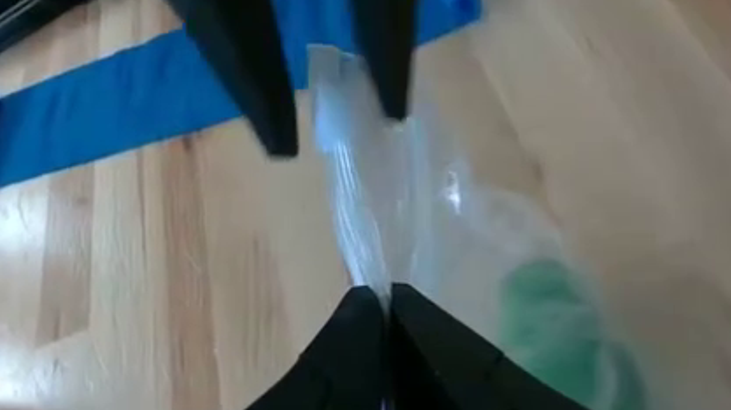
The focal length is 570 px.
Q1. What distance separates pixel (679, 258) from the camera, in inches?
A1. 8.8in.

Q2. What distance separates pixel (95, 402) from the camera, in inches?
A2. 11.8in.

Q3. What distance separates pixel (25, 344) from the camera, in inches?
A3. 13.5in.

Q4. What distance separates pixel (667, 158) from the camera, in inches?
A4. 9.5in.

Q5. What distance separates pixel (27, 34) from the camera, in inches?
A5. 20.3in.

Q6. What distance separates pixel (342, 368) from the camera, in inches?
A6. 2.8in.

